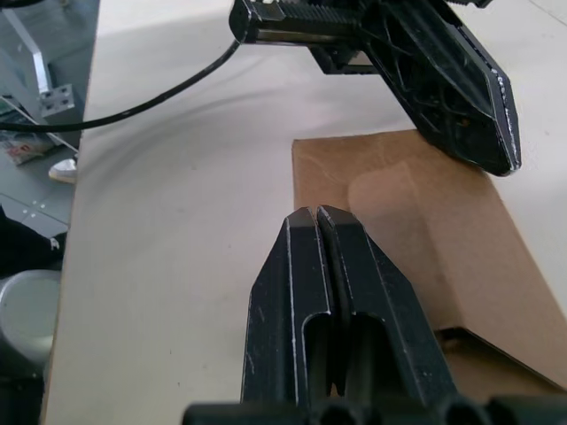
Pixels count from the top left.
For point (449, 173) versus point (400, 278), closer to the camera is point (400, 278).
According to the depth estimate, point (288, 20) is 118 millimeters from the camera.
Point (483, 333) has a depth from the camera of 79 millimeters.
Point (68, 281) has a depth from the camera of 195 millimeters.
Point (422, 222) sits 98 millimeters from the camera.
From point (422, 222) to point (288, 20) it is 81 millimeters.
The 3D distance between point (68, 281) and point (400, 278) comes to 195 millimeters.
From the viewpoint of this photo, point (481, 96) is 110 millimeters away.
